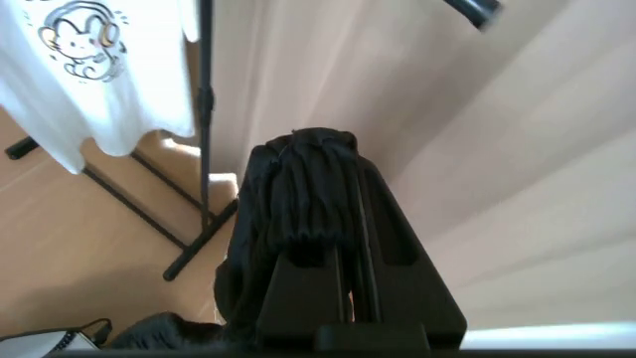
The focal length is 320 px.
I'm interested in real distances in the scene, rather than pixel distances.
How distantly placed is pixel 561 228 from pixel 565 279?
16.8cm

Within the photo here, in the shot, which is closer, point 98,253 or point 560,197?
point 560,197

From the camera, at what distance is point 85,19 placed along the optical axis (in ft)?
2.048

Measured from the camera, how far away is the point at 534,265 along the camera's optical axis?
726mm

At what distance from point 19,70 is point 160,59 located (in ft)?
0.901

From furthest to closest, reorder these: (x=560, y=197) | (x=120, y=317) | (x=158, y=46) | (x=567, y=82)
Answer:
(x=120, y=317)
(x=158, y=46)
(x=560, y=197)
(x=567, y=82)

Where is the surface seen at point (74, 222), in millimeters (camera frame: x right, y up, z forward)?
(-863, -144, 1134)

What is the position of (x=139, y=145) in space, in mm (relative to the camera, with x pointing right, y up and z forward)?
(-734, 149, 1329)

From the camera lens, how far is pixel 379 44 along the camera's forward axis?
0.577 m

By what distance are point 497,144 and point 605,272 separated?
35.3 cm

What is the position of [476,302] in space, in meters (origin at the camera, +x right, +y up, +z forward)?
(0.478, -0.362, 0.960)

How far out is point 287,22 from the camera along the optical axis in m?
0.614

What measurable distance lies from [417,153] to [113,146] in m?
0.850

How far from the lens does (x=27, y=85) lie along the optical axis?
26.72 inches

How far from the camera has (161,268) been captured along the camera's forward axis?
1153 millimetres

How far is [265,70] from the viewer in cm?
72.8

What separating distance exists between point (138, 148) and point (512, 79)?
4.357ft

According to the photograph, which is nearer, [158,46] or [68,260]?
[158,46]

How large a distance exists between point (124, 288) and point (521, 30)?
1272 millimetres

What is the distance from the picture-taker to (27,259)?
3.420 feet

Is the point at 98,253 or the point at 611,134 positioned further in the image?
the point at 98,253

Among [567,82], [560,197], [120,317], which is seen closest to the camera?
[567,82]

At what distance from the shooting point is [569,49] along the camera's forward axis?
0.418 metres
